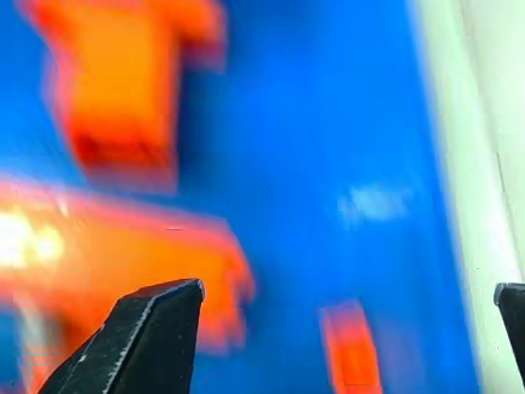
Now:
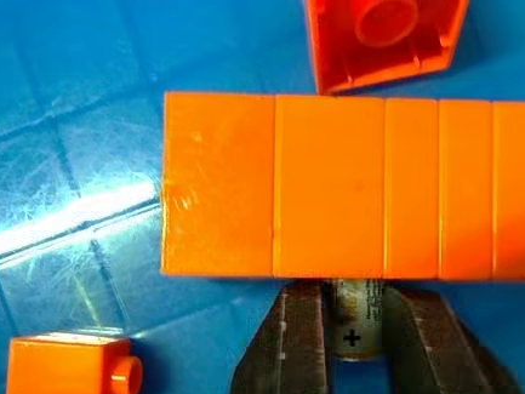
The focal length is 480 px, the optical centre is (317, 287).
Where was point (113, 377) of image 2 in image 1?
out of view
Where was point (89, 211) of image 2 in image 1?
out of view
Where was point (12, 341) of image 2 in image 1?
out of view
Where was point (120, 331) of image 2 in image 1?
out of view
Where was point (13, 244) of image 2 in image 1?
out of view
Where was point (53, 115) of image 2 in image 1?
out of view
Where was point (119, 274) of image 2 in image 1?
out of view
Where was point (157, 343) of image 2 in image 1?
out of view
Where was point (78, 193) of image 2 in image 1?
out of view
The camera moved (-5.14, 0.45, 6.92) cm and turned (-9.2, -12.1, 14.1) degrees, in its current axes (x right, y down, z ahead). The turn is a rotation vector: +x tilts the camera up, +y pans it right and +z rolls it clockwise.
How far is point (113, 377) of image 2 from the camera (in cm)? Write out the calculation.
Match in image 1: out of view, so can't triangulate
Depth ~ 9.4 cm
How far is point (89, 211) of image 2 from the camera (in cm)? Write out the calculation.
Match in image 1: out of view, so can't triangulate
Depth ~ 10.8 cm
